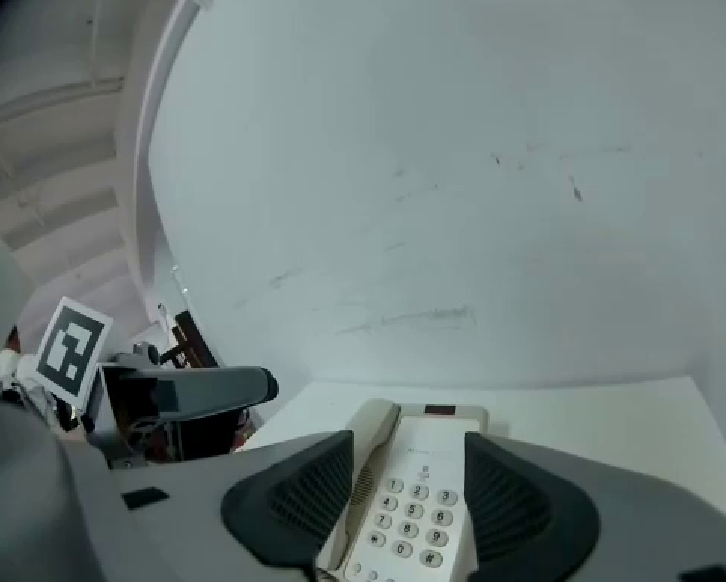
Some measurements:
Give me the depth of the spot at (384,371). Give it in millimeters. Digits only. 441
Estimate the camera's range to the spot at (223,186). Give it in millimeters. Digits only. 576
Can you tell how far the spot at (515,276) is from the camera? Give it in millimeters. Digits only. 242
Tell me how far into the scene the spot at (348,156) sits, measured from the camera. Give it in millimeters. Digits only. 330
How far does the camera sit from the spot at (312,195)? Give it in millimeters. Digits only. 397
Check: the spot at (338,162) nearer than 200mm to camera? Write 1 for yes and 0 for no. 0
